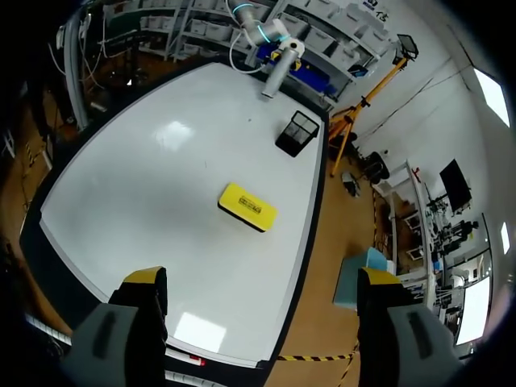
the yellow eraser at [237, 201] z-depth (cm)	31.0
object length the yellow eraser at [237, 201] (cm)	11.0
